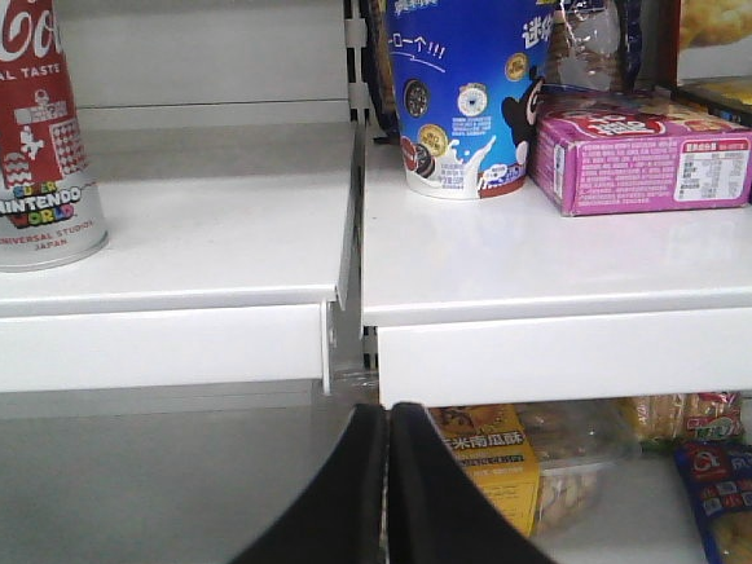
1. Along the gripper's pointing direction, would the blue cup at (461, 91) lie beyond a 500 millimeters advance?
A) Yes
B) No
B)
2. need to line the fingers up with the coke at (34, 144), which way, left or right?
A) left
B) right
A)
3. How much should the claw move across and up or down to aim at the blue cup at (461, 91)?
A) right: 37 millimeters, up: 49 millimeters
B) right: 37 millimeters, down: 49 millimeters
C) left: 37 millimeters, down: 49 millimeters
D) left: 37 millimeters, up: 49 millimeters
A)
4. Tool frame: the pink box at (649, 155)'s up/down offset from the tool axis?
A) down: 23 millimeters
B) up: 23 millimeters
B)
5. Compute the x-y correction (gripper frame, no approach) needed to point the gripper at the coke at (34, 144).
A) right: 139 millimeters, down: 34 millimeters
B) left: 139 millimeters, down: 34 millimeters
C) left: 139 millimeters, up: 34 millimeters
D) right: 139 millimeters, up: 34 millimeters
C)
